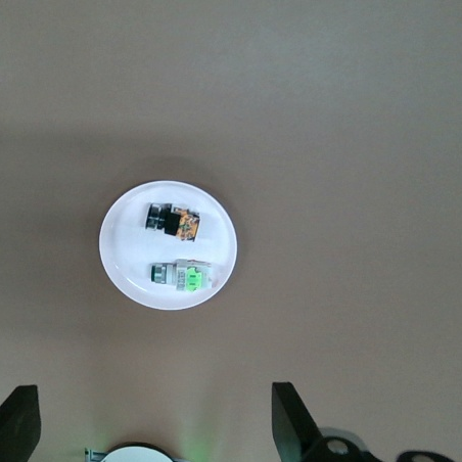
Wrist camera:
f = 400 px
What's the actual width across the white plate near (130,247) (cm)? Round it. Digits only.
18
What's the distance to the white plate near (130,247) from the camera position (cm)? Round it. Digits only.
55
